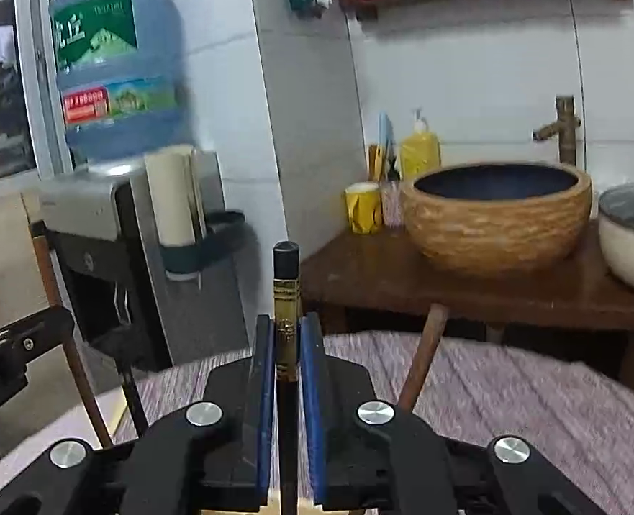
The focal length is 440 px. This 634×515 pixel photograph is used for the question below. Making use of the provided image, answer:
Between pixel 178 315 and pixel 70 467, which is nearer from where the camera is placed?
pixel 70 467

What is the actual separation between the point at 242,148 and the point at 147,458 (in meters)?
0.869

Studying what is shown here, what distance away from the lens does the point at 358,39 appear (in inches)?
42.12

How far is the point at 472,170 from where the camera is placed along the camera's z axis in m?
0.941

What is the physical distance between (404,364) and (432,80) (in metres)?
0.760

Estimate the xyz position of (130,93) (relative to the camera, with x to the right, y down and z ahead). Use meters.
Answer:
(-0.353, -0.309, 0.748)

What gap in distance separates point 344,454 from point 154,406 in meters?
0.504

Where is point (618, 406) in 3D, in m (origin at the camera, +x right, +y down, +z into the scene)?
(0.335, 0.172, 0.388)

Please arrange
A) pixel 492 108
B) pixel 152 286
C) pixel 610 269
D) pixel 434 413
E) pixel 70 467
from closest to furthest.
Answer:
pixel 70 467 < pixel 434 413 < pixel 610 269 < pixel 152 286 < pixel 492 108

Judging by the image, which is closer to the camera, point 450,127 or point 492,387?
point 492,387

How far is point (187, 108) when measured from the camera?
3.023 ft

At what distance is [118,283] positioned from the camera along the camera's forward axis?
815 mm

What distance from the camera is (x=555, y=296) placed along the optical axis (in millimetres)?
634

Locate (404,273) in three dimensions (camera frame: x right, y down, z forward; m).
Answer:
(0.162, 0.031, 0.817)

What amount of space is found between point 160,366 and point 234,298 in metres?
0.253

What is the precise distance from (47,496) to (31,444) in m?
0.519

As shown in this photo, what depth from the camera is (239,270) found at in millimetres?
1021

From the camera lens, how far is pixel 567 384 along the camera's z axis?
446mm

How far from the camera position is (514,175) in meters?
0.900

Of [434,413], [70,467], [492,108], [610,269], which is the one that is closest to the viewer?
[70,467]

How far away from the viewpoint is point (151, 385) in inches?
21.59

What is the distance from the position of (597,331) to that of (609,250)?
0.138 meters

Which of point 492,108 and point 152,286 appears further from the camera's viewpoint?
point 492,108
